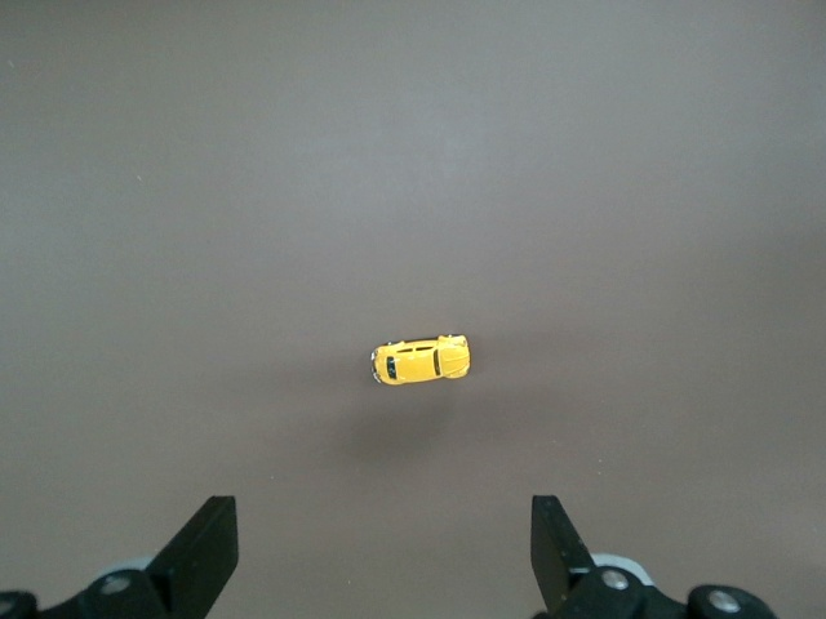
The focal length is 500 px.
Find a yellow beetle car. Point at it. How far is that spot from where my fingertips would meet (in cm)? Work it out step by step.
Where the fingertips would meet: at (385, 504), depth ≈ 16.4 cm
Yellow beetle car: at (443, 355), depth ≈ 54.9 cm
Ahead = object depth − fingertip depth = 54.9 − 16.4 = 38.5 cm
Right of the fingertips ≈ 3.9 cm
Down from the fingertips ≈ -1.8 cm
Straight-line distance = √(ahead² + right² + down²) = √(38.5² + 3.9² + (-1.8)²) = 38.7 cm
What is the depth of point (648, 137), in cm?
53.9
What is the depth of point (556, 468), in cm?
59.7
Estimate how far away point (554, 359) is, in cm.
57.6
